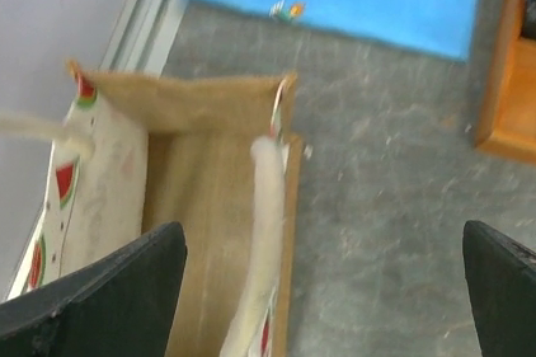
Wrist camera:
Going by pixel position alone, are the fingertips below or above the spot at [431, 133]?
In the image, the fingertips are below the spot at [431, 133].
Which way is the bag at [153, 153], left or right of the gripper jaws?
Left, no doubt.
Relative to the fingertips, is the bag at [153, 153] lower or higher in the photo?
The bag at [153, 153] is higher in the photo.
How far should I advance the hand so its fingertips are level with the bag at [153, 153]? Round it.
20 centimetres forward.
